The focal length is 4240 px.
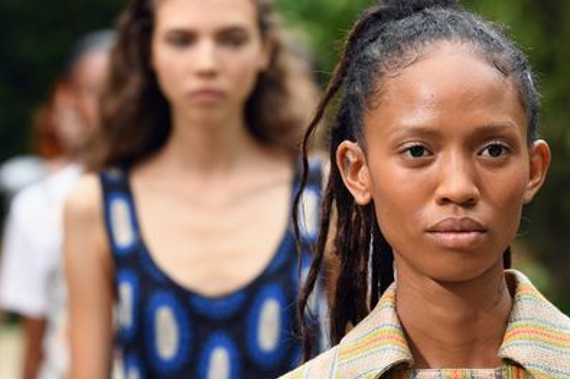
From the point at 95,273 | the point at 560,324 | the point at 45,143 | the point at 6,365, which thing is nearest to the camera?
the point at 560,324

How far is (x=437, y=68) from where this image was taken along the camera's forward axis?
4.51 m

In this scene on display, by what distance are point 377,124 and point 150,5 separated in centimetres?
334

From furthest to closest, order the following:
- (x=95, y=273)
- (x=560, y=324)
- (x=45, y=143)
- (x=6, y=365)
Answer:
(x=6, y=365) → (x=45, y=143) → (x=95, y=273) → (x=560, y=324)

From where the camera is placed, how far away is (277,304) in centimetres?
735

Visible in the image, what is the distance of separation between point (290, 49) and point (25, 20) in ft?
69.5

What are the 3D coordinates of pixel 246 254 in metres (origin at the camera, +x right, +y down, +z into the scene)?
(-0.07, 0.12, 7.51)

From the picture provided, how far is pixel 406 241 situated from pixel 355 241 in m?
0.49

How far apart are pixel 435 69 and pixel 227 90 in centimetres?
303

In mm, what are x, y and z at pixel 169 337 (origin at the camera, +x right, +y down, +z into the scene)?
(-201, 258, 7358)

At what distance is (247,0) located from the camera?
7798 mm

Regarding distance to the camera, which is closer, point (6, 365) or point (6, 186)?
point (6, 186)

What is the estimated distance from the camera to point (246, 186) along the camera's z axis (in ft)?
25.5

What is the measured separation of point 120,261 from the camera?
7.42 m

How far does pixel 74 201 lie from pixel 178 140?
0.31m

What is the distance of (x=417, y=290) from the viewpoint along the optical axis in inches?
184

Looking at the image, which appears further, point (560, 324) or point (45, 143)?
point (45, 143)

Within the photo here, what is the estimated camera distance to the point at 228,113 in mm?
7626

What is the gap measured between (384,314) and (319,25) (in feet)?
72.2

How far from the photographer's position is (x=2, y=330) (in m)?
30.2

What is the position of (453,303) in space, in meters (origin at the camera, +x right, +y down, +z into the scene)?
(0.18, 0.12, 4.61)

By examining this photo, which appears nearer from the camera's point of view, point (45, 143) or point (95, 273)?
point (95, 273)

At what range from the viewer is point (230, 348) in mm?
7338
